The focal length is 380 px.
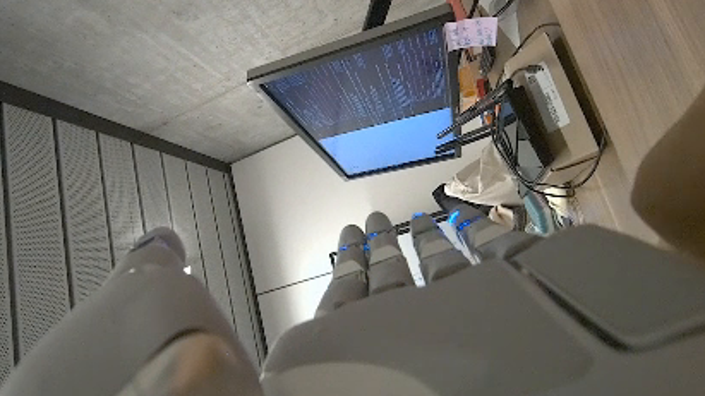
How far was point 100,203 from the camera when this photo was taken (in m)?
1.538

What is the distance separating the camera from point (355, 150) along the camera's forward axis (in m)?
1.054

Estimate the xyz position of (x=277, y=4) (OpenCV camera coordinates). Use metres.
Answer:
(-0.292, -0.673, 1.405)

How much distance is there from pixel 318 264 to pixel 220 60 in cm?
130.8

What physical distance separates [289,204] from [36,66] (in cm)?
153.0

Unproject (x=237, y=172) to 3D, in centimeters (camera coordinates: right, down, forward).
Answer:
(-83.6, -17.0, 265.0)

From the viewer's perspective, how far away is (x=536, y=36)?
0.635 m

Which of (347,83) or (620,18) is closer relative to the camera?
(620,18)

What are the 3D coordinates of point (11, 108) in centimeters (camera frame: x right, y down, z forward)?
(-126.6, -30.3, 127.7)

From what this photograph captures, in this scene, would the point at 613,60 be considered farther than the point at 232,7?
No

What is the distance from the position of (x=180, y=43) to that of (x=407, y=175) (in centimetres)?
145.1

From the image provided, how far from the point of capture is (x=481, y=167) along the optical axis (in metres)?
1.275

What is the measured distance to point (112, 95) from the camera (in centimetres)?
155.0

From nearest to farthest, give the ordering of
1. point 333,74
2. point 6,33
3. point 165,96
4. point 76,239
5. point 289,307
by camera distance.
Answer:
point 333,74 → point 6,33 → point 76,239 → point 165,96 → point 289,307

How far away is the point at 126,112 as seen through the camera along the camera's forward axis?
5.573 feet

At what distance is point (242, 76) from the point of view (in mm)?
1752

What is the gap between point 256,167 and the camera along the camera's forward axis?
2.622m

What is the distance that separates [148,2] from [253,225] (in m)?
1.578

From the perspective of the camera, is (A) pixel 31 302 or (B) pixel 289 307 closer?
(A) pixel 31 302

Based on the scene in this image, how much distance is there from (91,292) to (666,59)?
1713 mm

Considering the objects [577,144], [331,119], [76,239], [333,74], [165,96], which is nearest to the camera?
[577,144]

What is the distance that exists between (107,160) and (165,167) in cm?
38.0

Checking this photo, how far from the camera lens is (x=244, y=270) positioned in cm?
244.6
